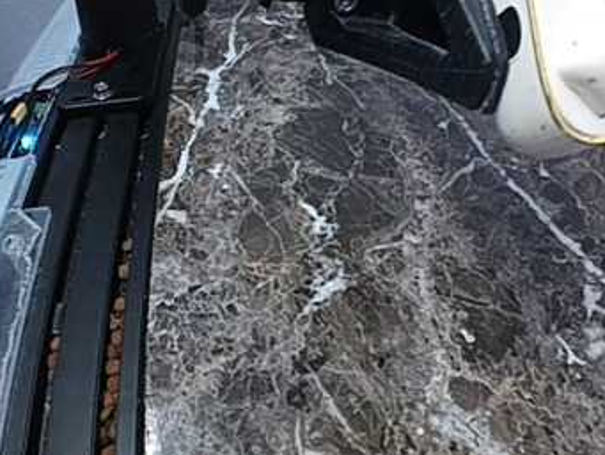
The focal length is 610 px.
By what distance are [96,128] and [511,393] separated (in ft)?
0.980

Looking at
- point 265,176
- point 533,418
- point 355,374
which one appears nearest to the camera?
point 533,418

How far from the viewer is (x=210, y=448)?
0.708ft

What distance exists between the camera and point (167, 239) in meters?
0.300

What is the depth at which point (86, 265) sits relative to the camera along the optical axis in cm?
28.8

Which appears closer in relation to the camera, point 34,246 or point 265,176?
point 34,246

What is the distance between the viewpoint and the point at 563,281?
269 millimetres

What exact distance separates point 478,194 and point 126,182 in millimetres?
195

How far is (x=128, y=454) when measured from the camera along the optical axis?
0.704ft

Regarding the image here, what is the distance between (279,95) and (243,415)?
0.774 feet

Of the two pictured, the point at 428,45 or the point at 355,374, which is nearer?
the point at 428,45

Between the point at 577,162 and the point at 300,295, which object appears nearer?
the point at 300,295

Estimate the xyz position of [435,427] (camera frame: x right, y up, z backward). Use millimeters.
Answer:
(50, -76, -218)

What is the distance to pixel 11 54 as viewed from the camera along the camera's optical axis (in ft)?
1.539

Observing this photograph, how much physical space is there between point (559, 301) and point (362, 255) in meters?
0.095

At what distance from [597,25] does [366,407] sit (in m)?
0.163

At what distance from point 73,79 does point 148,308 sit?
0.223 m

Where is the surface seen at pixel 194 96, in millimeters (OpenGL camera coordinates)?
(-74, 88, -402)

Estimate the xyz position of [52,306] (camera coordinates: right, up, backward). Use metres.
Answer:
(-0.119, -0.037, -0.271)

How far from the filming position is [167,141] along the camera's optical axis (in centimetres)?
36.3

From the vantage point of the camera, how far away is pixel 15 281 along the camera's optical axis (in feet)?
0.900

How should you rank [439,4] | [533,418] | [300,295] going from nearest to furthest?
1. [439,4]
2. [533,418]
3. [300,295]

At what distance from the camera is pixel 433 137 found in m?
0.359
